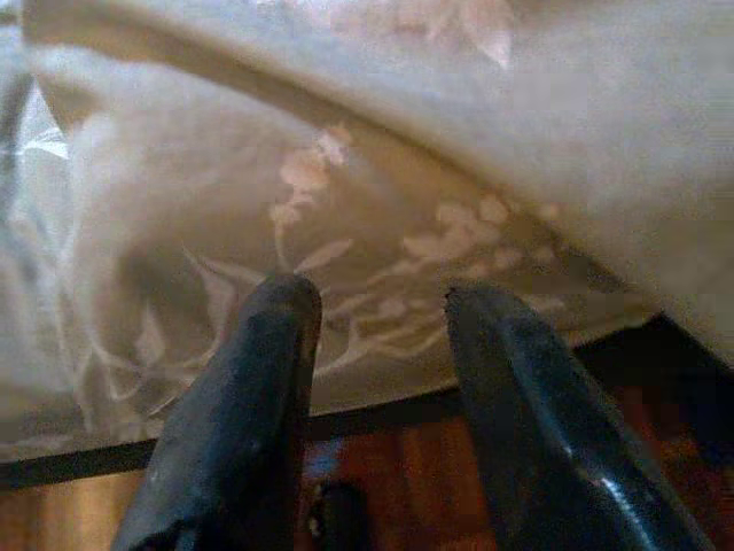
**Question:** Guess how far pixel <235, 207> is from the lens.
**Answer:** 15 cm

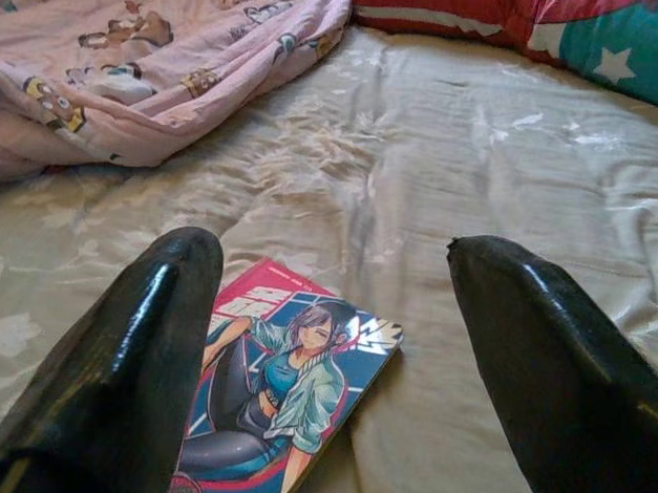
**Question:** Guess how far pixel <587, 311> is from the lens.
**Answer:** 7 cm

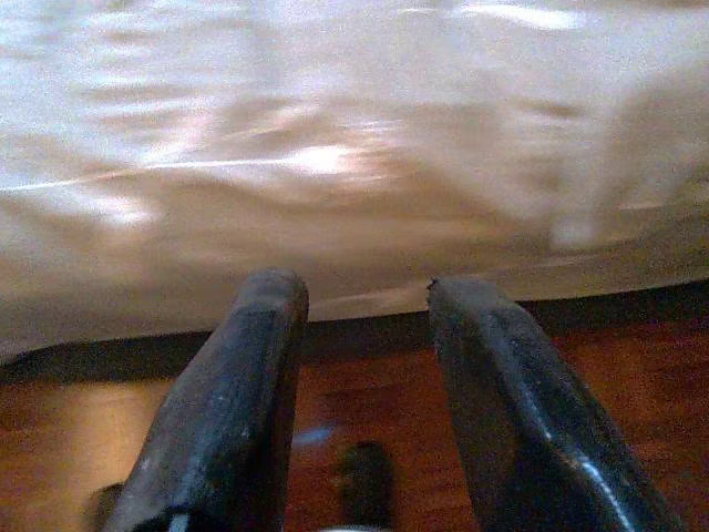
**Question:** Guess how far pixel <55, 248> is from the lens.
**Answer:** 29 cm

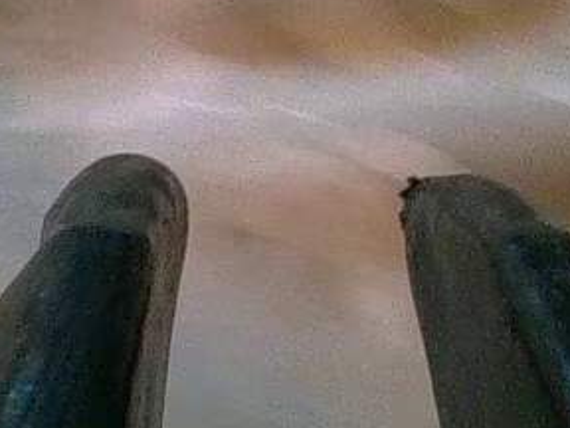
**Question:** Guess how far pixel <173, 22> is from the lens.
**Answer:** 17 cm

